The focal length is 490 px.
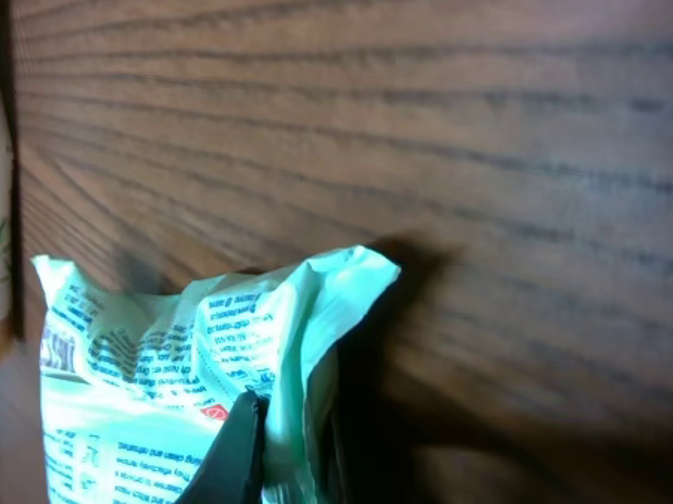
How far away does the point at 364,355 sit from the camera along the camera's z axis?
99 millimetres

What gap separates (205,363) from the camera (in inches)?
3.63

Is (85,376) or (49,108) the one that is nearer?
(85,376)

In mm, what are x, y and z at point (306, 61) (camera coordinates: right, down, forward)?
(-6, -37, 94)

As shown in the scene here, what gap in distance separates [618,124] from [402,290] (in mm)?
42

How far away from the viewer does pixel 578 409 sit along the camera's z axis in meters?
0.07

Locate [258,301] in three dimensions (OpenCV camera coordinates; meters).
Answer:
(-0.014, 0.009, 0.084)

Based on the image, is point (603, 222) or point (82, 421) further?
point (82, 421)

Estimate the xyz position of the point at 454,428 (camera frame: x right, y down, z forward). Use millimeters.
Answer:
(21, 32, 89)

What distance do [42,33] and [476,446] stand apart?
190 mm

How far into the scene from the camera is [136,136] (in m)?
0.14

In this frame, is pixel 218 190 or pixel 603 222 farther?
pixel 218 190

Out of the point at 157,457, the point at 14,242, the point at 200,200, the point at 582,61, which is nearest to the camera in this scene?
the point at 582,61

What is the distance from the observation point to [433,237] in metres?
0.08

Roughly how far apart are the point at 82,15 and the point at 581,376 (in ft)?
0.54

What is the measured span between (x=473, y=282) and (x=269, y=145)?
52 millimetres

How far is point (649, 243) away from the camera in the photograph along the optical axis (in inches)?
2.57

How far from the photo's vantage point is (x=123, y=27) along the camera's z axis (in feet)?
0.43

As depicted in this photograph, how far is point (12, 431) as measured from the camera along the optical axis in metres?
0.30

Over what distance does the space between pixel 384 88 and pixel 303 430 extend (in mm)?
59

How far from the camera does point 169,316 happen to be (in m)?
0.12

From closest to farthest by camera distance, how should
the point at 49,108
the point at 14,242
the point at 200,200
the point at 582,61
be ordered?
the point at 582,61 → the point at 200,200 → the point at 49,108 → the point at 14,242
